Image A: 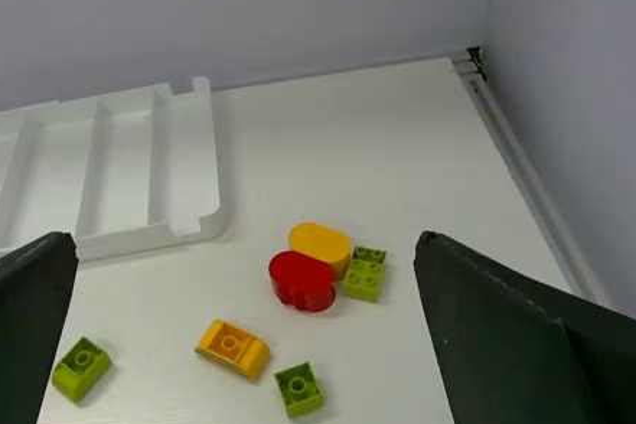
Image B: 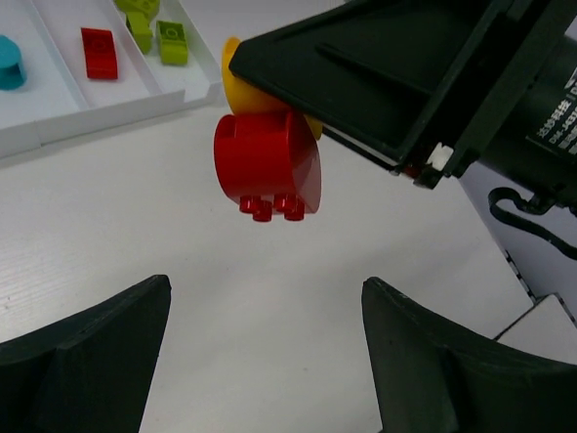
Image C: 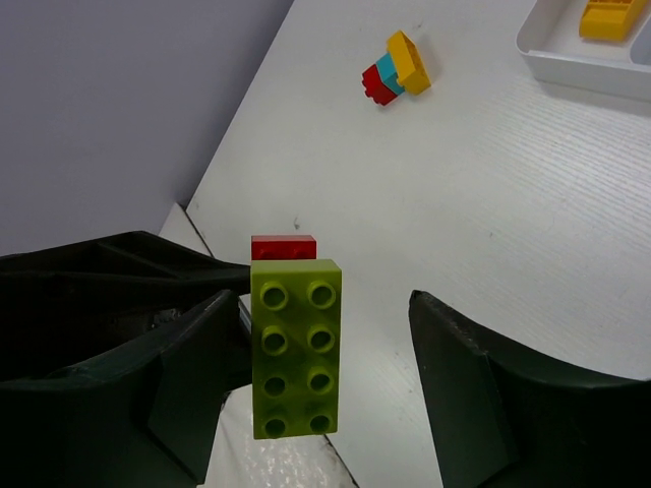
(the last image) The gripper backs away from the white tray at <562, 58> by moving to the left.
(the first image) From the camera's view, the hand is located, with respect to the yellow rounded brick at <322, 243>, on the left.
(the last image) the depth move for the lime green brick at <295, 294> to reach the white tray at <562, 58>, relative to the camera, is farther
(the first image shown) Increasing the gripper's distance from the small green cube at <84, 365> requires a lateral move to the right.
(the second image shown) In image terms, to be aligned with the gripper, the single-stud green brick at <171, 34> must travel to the right.
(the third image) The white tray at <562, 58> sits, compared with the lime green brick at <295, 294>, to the right in the photo.
